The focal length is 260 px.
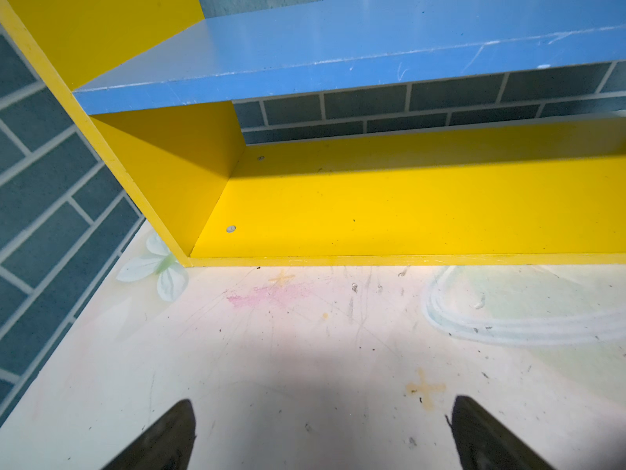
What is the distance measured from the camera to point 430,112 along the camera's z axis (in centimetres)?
39.5

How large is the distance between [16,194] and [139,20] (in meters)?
0.199

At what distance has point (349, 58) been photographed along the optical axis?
0.136 metres

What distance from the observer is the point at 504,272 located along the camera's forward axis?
0.672 feet

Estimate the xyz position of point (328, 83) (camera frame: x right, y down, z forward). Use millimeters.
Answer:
(8, -72, 141)

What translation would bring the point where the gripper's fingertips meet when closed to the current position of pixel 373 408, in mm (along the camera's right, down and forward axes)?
(35, 43, 65)

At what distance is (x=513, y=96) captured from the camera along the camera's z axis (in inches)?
14.66

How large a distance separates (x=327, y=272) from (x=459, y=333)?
111mm

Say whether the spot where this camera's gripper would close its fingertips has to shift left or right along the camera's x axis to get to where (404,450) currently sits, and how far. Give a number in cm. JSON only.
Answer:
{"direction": "right", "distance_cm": 4.9}

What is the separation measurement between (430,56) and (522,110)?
364mm

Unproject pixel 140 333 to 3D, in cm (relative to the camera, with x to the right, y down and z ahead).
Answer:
(-14.4, 7.7, 22.0)

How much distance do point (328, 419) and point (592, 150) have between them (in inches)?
14.35

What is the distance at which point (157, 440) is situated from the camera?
6.7cm

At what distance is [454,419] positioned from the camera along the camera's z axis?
8.4cm

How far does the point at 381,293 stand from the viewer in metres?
0.210

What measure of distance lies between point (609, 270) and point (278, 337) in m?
0.260

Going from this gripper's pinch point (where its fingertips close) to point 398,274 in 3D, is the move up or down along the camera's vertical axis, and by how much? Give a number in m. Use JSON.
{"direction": "up", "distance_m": 0.026}

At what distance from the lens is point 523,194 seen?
0.248 metres

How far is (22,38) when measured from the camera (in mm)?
147

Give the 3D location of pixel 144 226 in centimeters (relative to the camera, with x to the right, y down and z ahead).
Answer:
(-20.2, -0.9, 32.5)

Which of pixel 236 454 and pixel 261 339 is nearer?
pixel 236 454

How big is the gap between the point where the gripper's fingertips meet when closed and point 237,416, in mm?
104

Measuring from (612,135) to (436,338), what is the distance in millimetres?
319

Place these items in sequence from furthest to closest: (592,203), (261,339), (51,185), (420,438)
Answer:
(51,185), (592,203), (261,339), (420,438)

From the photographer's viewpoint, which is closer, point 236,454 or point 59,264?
point 236,454

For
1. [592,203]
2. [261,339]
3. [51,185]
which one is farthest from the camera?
[51,185]

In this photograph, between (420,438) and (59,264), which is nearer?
(420,438)
